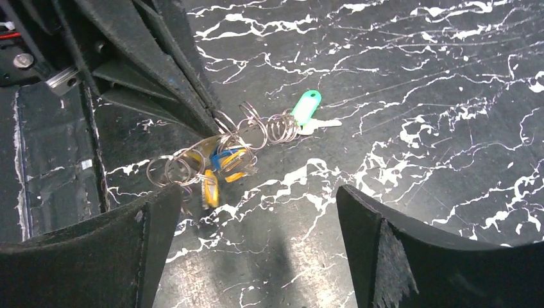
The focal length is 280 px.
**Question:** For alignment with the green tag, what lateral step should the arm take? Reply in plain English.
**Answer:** About 4.6 cm to the right, I think.

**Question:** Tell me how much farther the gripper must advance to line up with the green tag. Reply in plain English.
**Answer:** 15.6 cm ahead.

